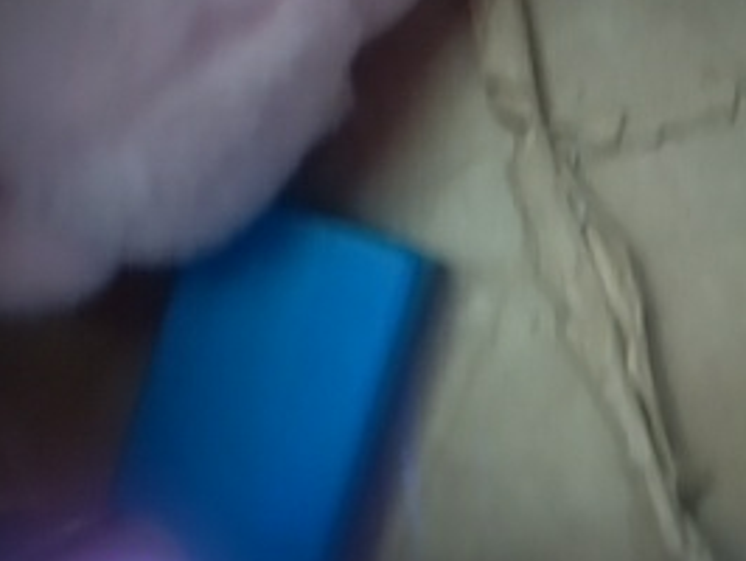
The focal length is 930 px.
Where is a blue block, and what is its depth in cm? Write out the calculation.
Location: (290, 329)
Opposite edges: (145, 394), (371, 469)
Size in the image = sqrt((371 - 145)^2 + (469 - 394)^2) = 238 px
Real size: about 3.5 cm
Depth = focal length * real size / size in the image = 930 * 3.5 / 238 = 13.7 cm
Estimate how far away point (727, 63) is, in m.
0.15
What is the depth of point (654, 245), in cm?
14.7
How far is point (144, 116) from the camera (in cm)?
10.4
